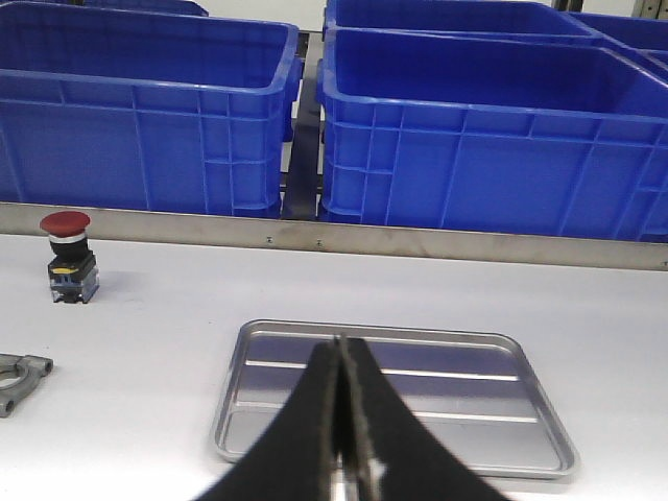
The distance between the camera and the tray at pixel x=543, y=419 comes out to 37.0cm.
The camera depth at the spot at pixel x=611, y=323 is 49.6cm.
In camera coordinates, the spot at pixel x=121, y=219 has a depth of 57.7cm.
The distance from the camera to the spot at pixel x=132, y=418 is 35.0cm.
